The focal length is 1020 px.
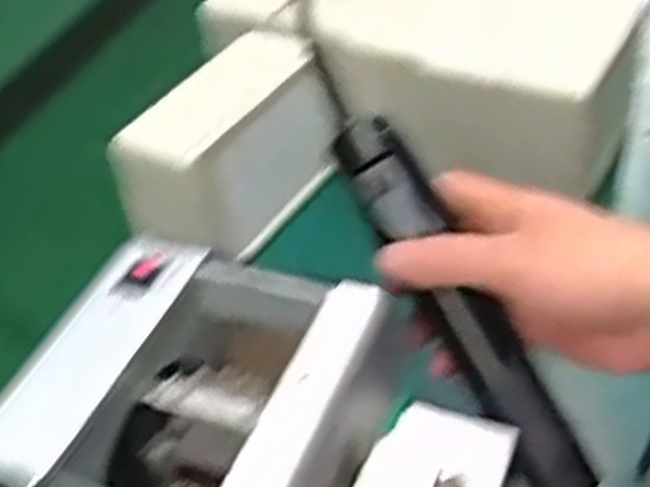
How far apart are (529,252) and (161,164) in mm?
241

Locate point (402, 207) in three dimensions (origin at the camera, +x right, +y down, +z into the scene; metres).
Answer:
(0.036, -0.017, 0.471)

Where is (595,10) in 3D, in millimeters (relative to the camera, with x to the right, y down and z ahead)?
(179, -155, 661)

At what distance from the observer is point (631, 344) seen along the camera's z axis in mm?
415

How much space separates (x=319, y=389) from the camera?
387 millimetres

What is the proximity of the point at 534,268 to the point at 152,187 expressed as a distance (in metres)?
0.250

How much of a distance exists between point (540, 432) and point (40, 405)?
213mm

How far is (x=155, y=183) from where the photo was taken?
58.3cm

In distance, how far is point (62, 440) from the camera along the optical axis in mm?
369

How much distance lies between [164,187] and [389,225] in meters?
0.161

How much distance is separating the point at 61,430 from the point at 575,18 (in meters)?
0.452

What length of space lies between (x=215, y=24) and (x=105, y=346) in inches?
13.12

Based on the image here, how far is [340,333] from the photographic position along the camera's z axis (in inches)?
15.88

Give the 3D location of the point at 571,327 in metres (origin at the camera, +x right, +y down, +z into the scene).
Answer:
(0.104, 0.035, 0.425)

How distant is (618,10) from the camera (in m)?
0.651

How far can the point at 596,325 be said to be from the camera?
41.8cm

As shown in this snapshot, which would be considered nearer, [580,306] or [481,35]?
[580,306]

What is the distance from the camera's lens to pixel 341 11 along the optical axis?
0.733 m

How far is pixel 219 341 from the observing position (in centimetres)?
47.5
